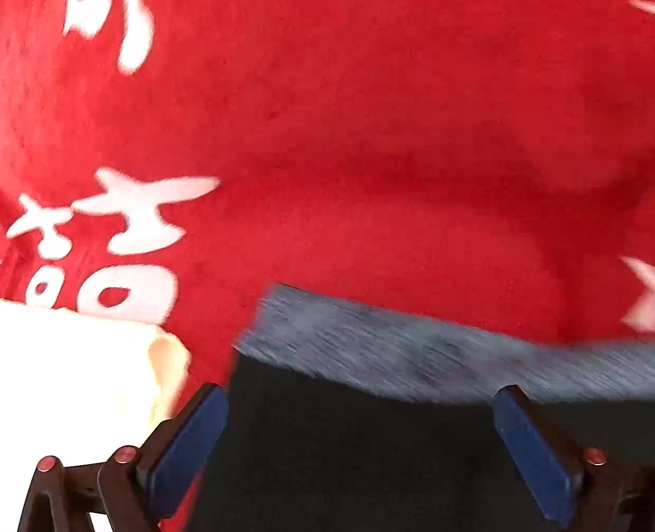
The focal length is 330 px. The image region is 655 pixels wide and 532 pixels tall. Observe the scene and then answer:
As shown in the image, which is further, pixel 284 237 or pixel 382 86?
pixel 284 237

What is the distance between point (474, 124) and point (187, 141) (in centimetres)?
14.2

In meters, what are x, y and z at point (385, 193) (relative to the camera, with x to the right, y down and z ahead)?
(0.030, -0.038, 0.164)

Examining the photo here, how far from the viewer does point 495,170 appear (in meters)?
0.134

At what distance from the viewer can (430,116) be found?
0.122 meters

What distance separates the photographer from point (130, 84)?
126mm

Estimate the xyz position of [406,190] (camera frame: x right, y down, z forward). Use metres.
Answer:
(0.039, -0.039, 0.159)

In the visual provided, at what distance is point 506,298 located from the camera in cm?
16.2

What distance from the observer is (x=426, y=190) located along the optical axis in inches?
6.15

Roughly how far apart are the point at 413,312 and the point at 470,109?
0.105 meters

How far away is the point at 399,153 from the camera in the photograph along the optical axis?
0.142 metres

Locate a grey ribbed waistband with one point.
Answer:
[408,350]

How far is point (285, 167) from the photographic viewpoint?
16.5 centimetres

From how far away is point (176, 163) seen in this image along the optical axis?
0.568 feet

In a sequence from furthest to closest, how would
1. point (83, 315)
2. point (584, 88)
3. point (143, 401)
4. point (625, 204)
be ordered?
1. point (83, 315)
2. point (143, 401)
3. point (625, 204)
4. point (584, 88)

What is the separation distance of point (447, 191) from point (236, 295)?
0.444ft

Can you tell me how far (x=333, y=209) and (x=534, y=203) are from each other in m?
0.109

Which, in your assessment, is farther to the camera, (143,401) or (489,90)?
(143,401)
